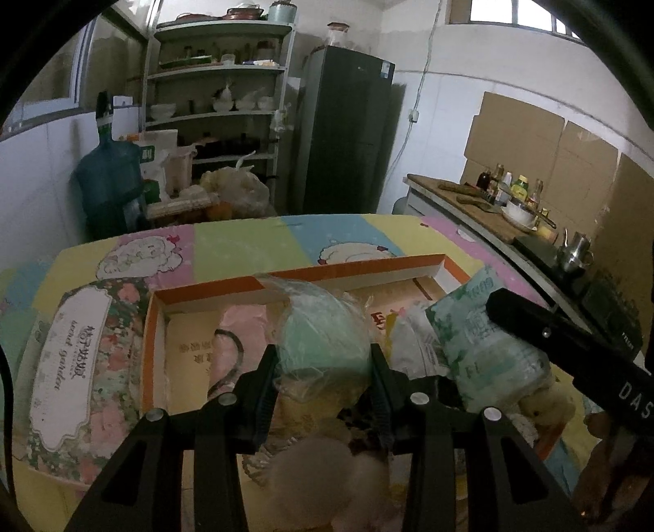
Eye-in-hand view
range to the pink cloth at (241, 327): 16.7 cm.
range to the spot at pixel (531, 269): 59.2 cm.
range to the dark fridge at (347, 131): 156.7 cm.
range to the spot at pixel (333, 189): 185.2 cm.
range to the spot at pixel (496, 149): 101.5 cm.
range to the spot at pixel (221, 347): 15.3 cm.
